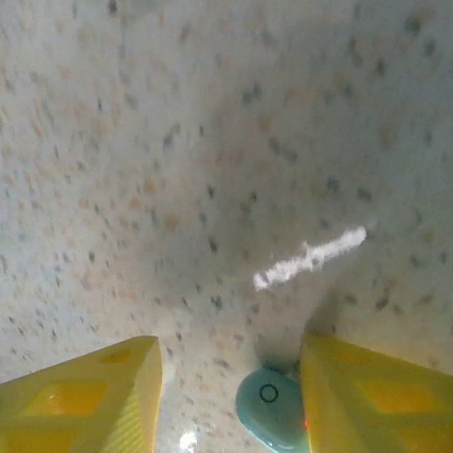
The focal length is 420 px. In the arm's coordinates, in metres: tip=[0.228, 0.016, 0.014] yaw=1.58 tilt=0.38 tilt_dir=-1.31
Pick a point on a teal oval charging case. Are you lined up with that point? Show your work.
Teal oval charging case: pixel (270, 411)
Where the gripper would land: (241, 332)
Gap right in the image: about 0.011 m
Gap up in the image: about -0.012 m
Image right, in the arm's axes = (cos(yaw), sin(yaw)) = (cos(1.58), sin(1.58)) = (-0.009, 1.000)
Image up, in the arm's axes = (-sin(yaw), cos(yaw)) = (-1.000, -0.009)
Move = gap right * image right + gap up * image up = 0.011 * (-0.009, 1.000) + (-0.012) * (-1.000, -0.009) = (0.012, 0.011) m
New position = tip + move = (0.228, 0.016) + (0.012, 0.011) = (0.240, 0.027) m
Length of the move = sqrt(0.012^2 + 0.011^2) = 0.016 m
Lined up (within 0.02 m)? 0.016 < 0.02, so yes
